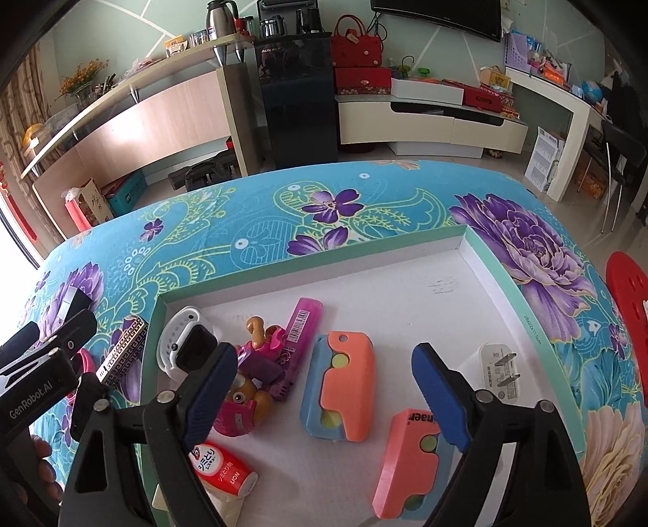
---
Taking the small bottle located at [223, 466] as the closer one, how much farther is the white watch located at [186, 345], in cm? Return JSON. {"answer_cm": 4.2}
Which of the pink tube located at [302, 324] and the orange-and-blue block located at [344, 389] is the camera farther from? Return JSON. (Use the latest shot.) {"answer": "pink tube"}
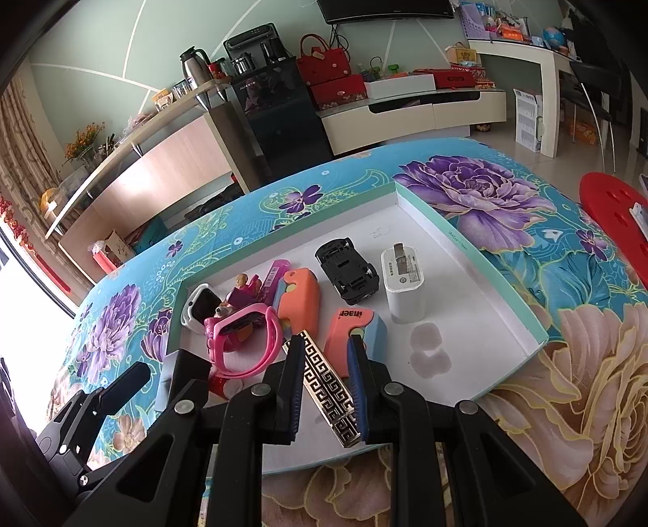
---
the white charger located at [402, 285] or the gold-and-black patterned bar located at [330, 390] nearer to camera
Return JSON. {"answer": "gold-and-black patterned bar"}
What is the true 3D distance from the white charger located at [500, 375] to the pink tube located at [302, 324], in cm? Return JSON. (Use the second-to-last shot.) {"answer_cm": 13.5}
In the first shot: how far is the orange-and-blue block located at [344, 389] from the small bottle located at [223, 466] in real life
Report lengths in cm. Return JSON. {"answer_cm": 8.9}
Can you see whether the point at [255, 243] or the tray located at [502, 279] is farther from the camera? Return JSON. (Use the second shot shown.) {"answer": "point at [255, 243]"}
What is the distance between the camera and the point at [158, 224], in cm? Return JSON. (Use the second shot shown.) {"answer_cm": 153.4}
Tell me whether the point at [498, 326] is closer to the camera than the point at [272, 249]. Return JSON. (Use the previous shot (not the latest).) {"answer": true}
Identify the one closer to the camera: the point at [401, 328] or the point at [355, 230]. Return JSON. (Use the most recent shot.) {"answer": "point at [401, 328]"}
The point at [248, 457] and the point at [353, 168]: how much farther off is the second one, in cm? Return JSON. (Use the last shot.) {"answer_cm": 31.1}
